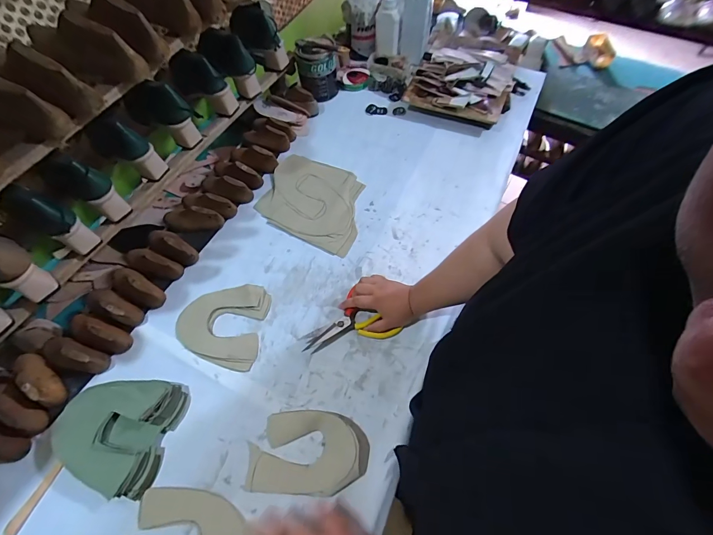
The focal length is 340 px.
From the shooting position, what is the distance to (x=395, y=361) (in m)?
0.642

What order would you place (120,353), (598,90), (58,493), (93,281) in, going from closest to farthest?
(58,493) < (120,353) < (93,281) < (598,90)

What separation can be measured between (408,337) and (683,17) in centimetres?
111.9

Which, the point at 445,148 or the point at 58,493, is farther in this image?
the point at 445,148

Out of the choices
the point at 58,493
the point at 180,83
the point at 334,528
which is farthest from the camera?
the point at 180,83

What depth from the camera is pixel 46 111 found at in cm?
49.4

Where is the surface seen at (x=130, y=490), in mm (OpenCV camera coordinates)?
(-353, 348, 535)

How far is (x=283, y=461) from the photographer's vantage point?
0.570 meters

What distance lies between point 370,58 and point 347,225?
631mm

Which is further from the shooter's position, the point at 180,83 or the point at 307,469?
the point at 180,83

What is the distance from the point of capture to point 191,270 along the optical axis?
74.9cm

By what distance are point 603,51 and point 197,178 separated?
1.466 m

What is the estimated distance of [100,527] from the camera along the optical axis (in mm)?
535

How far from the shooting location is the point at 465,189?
0.836m

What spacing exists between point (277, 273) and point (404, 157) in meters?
0.453

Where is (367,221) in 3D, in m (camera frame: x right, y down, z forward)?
(0.026, -0.108, 0.802)

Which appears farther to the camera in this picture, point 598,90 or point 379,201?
point 598,90

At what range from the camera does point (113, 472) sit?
1.758 feet

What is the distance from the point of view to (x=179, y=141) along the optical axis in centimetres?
76.6

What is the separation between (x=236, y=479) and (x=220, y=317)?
0.291 meters

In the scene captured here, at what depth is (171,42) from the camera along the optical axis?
0.642 meters

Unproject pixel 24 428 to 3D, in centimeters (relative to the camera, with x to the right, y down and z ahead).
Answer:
(-57.4, 27.8, 59.1)

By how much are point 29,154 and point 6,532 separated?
0.587 metres
